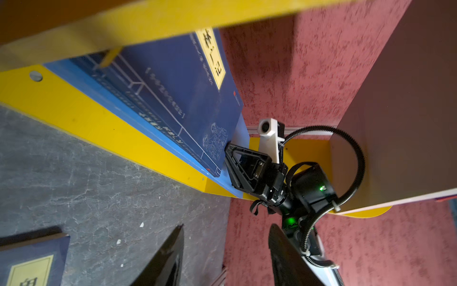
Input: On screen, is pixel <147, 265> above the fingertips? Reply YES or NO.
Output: NO
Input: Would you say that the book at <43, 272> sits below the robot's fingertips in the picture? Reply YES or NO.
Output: YES
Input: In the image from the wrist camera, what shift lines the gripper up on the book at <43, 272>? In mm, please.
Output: 201 left, then 112 down
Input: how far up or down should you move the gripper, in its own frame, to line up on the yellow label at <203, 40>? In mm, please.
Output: 101 up
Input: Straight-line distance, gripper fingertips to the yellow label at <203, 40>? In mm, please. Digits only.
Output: 165
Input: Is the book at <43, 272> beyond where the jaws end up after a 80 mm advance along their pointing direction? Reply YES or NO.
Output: NO
